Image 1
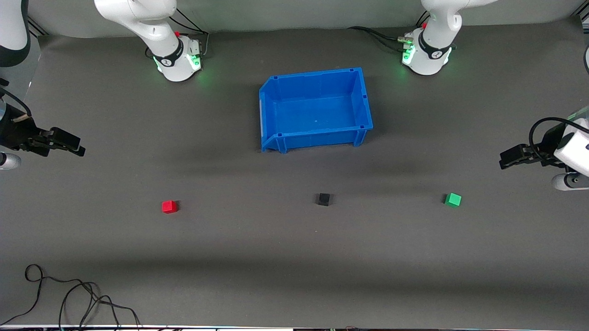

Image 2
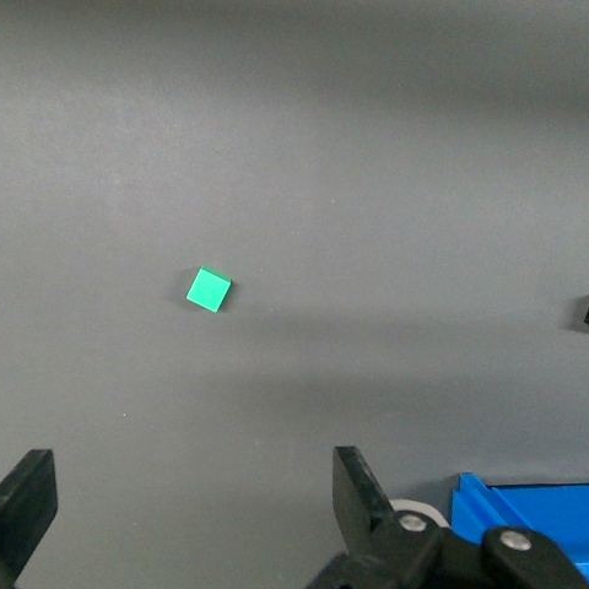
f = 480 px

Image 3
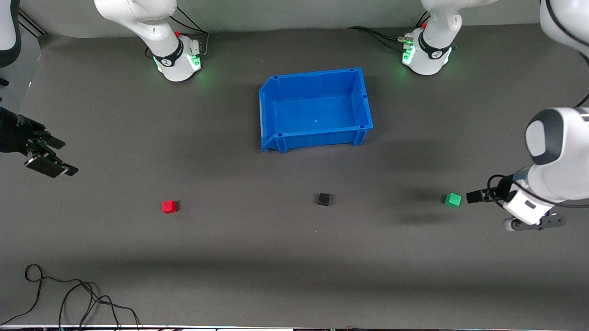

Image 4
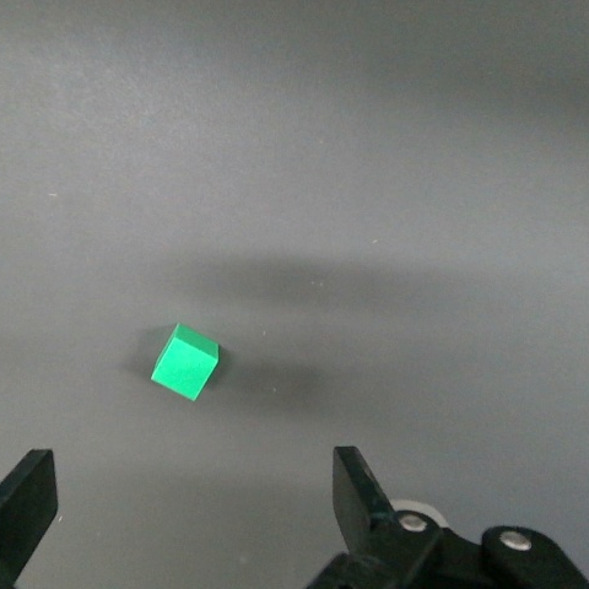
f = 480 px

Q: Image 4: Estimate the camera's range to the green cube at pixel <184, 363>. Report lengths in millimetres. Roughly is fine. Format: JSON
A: {"result_mm": 326}
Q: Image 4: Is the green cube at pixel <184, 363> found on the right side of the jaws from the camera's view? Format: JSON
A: {"result": false}
